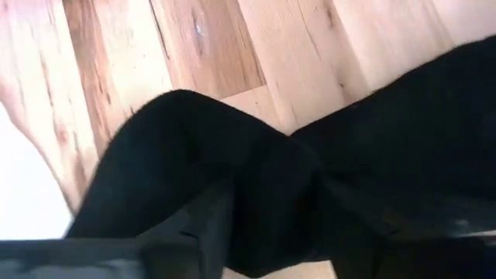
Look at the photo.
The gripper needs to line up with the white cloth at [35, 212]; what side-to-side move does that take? 3.8 inches to the left.
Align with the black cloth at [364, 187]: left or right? Right.
